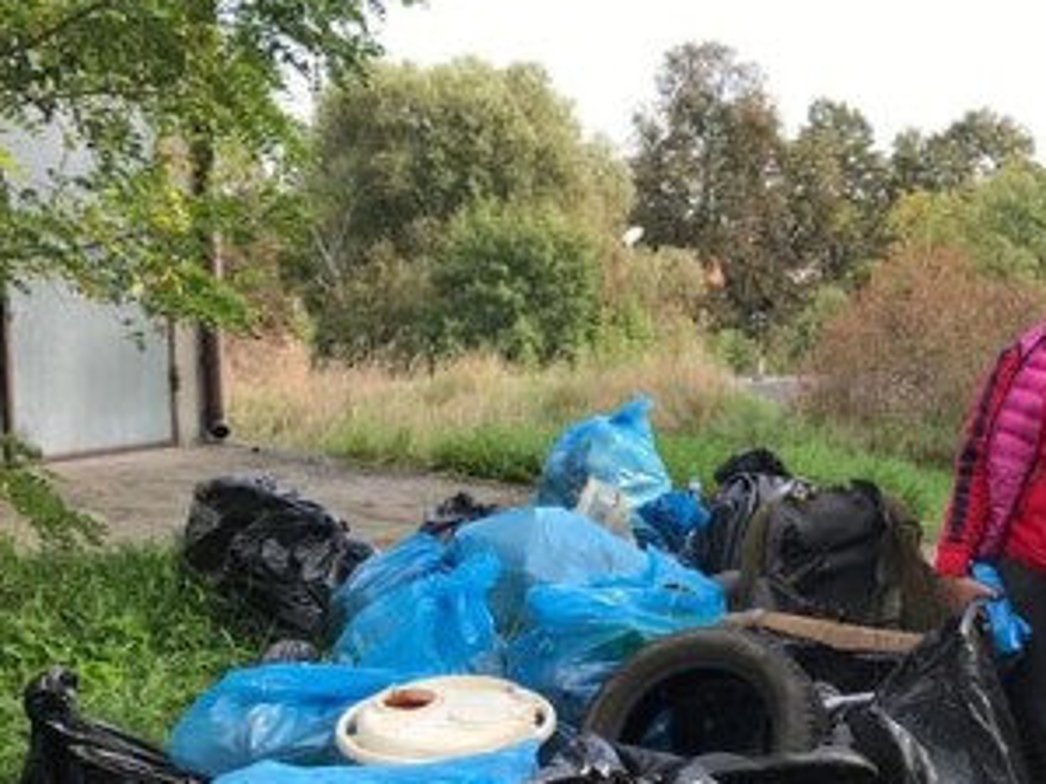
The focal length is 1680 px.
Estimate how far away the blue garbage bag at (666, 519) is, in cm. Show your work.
Endpoints: (633, 523), (707, 523)
Physical span ≈ 28.4 cm
Span in the image = 707 - 633 = 74 px
Distance = focal length * physical span / span in the image = 1680 * 28.4 / 74 = 644.8 cm
